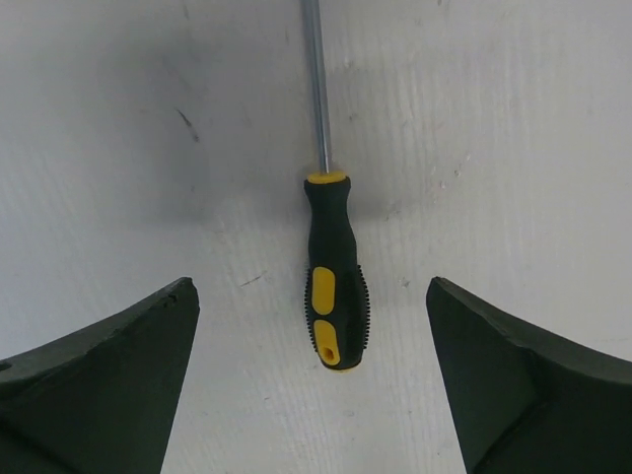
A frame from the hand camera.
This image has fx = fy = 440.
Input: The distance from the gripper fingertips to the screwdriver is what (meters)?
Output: 0.023 metres
